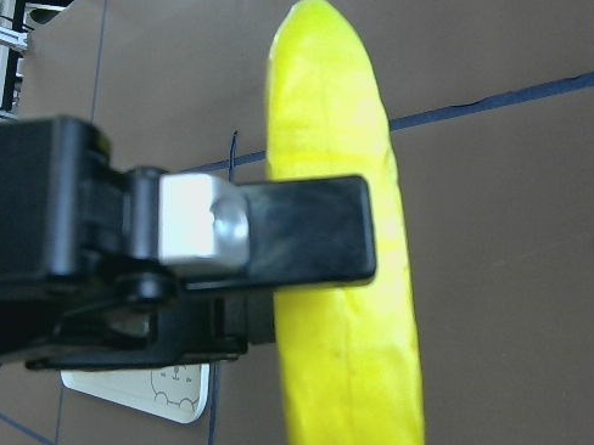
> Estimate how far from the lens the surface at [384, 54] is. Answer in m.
0.503
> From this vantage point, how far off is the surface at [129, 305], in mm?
107
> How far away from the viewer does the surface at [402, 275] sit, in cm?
11.8
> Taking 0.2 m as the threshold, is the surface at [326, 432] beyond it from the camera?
no
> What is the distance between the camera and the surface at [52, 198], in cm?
9.5
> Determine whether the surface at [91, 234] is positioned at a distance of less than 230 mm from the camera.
yes
